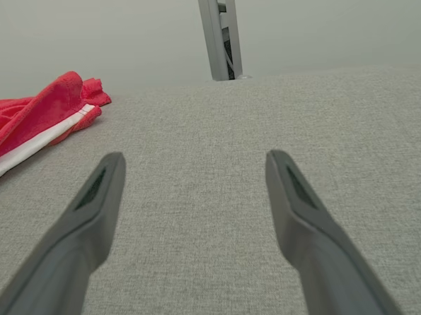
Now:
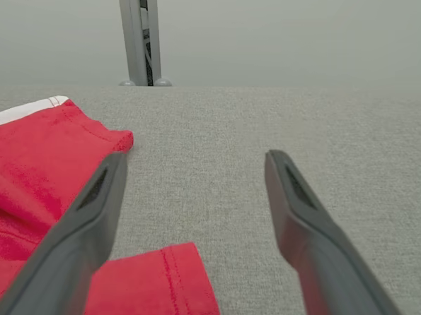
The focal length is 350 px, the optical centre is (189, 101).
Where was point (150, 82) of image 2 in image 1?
[232, 78]
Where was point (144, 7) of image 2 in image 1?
[223, 9]
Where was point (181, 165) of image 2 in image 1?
[297, 141]
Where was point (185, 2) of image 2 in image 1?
out of view
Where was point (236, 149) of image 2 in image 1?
[349, 123]
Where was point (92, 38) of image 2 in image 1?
[175, 42]
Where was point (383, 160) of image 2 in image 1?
out of view
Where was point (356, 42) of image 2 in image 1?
out of view
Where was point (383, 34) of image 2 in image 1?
out of view
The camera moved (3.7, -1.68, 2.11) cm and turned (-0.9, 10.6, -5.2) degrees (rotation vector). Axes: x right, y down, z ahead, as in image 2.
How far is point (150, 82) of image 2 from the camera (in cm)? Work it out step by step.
Match in image 1: (232, 78)
Lens distortion: small
Without the rotation = (232, 78) rotated by (0.9, -10.6, 5.2) degrees = (169, 74)
Shift in x = 169 - 150 = 19 px
Pixels from centre = 169 - 189 = -20 px
Depth = (focal length * move right - pixels from centre * move ahead) / shift = (350 * 3.7 - (-20) * 2.11) / 19 = (1295 - (-42.2)) / 19 = 1337.2 / 19 = 70.4 cm
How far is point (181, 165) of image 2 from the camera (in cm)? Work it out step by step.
Match in image 1: (297, 141)
Lens distortion: small
Without the rotation = (297, 141) rotated by (0.9, -10.6, 5.2) degrees = (226, 140)
Shift in x = 226 - 181 = 45 px
Pixels from centre = 226 - 189 = 37 px
Depth = (focal length * move right - pixels from centre * move ahead) / shift = (350 * 3.7 - 37 * 2.11) / 45 = (1295 - 78.07) / 45 = 1216.93 / 45 = 27.0 cm
